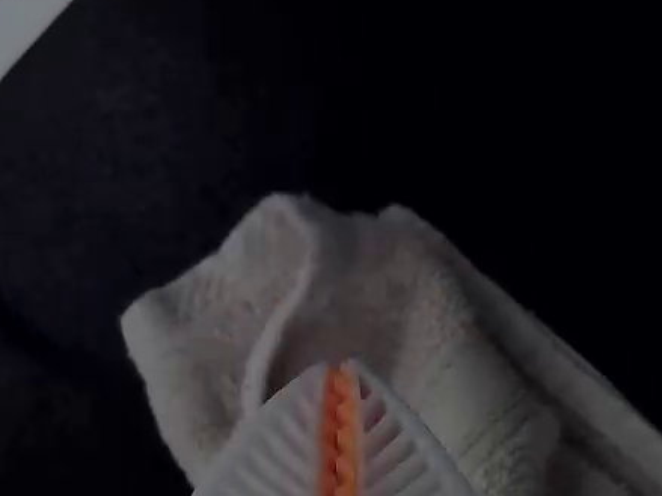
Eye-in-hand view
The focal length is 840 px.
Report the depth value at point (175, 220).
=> 33.1 cm
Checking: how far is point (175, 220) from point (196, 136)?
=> 4.0 cm
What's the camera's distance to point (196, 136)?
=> 34.7 cm
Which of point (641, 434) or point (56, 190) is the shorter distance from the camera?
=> point (641, 434)
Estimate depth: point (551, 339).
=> 21.4 cm
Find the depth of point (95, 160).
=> 37.8 cm
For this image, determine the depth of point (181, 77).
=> 37.1 cm
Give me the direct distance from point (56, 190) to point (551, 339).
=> 26.2 cm
